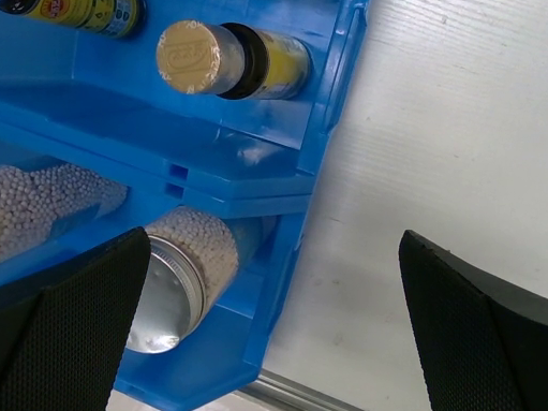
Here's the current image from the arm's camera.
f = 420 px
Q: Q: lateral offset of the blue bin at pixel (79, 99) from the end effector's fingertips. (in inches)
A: Left by 5.7 inches
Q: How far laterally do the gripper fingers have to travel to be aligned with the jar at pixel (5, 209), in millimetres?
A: Left by 160 millimetres
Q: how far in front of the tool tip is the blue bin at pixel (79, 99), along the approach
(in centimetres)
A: Approximately 15.4 centimetres
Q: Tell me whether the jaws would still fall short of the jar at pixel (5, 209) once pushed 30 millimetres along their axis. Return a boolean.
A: True
